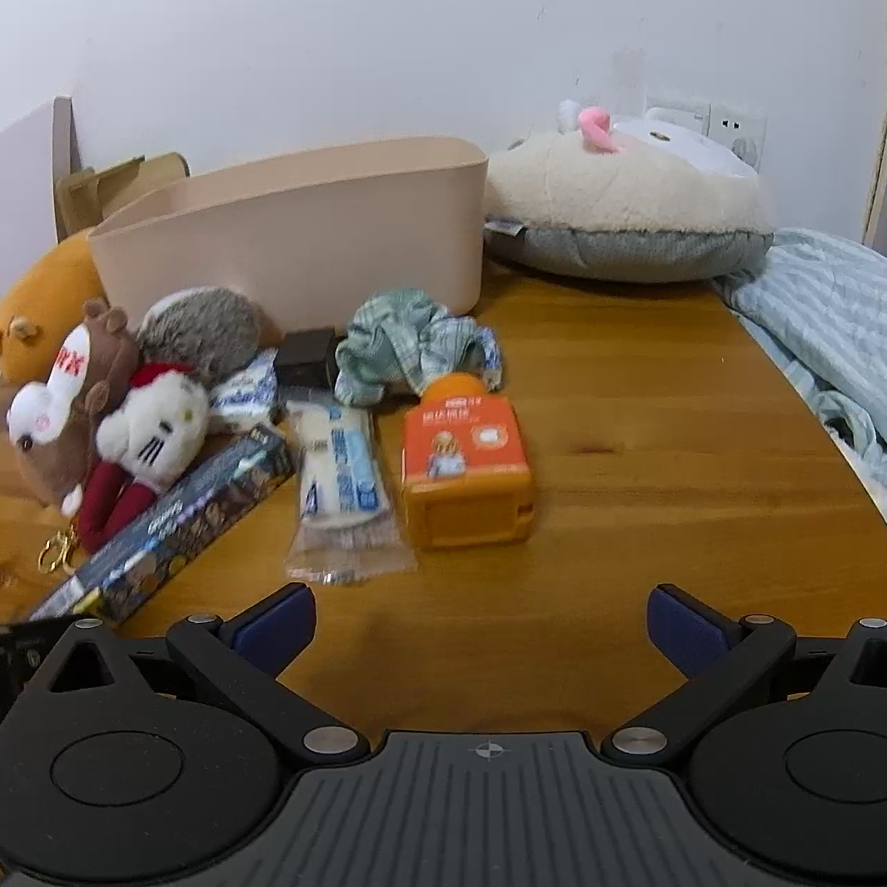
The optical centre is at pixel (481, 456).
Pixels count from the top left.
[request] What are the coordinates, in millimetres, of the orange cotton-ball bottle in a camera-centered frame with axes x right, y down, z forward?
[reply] (-8, 1, 201)
